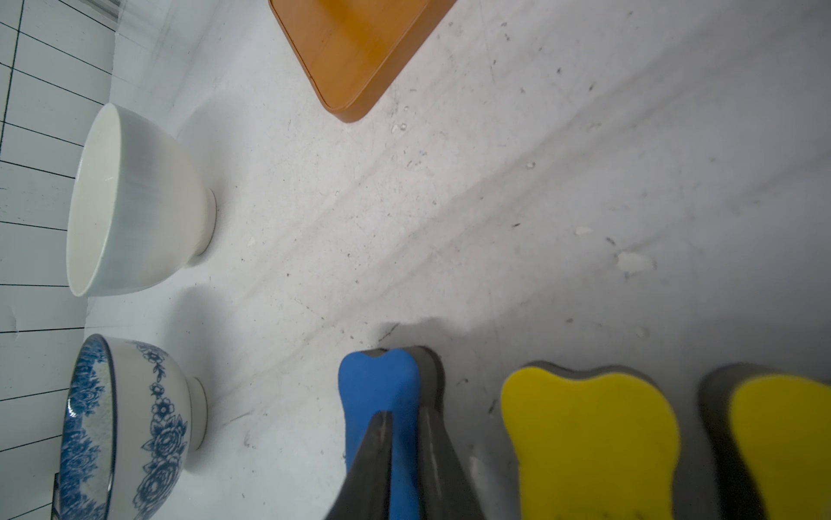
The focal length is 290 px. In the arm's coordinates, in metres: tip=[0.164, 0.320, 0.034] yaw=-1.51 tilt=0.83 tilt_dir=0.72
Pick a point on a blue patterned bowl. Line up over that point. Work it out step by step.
Blue patterned bowl: at (136, 410)
Going straight down, the gripper lands at: (406, 426)
Gap right in the image: about -0.153 m
Gap up in the image: about -0.016 m, after correcting for the viewing angle (in raw pixels, the point is above the landing spot)
Image right, in the arm's axes = (cos(yaw), sin(yaw)) = (cos(-1.51), sin(-1.51)) = (0.061, -0.998)
Image up, in the arm's axes = (-sin(yaw), cos(yaw)) = (0.998, 0.061)
Move = gap right * image right + gap up * image up = -0.153 * (0.061, -0.998) + (-0.016) * (0.998, 0.061) = (-0.025, 0.152) m
Goal = tip + move = (0.164, 0.320) + (-0.025, 0.152) = (0.139, 0.472) m
Distance to move = sqrt((-0.025)^2 + 0.152^2) = 0.154 m
Lined up before moving (within 0.02 m)? 0.154 >= 0.02, so no
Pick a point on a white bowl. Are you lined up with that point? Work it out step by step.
White bowl: at (143, 206)
Going straight down, the gripper lands at: (406, 426)
Gap right in the image: about -0.162 m
Gap up in the image: about 0.089 m
Image right, in the arm's axes = (cos(yaw), sin(yaw)) = (cos(-1.51), sin(-1.51)) = (0.061, -0.998)
Image up, in the arm's axes = (-sin(yaw), cos(yaw)) = (0.998, 0.061)
Move = gap right * image right + gap up * image up = -0.162 * (0.061, -0.998) + 0.089 * (0.998, 0.061) = (0.079, 0.167) m
Goal = tip + move = (0.164, 0.320) + (0.079, 0.167) = (0.243, 0.487) m
Distance to move = sqrt(0.079^2 + 0.167^2) = 0.185 m
Lined up (within 0.02 m)? 0.185 >= 0.02, so no
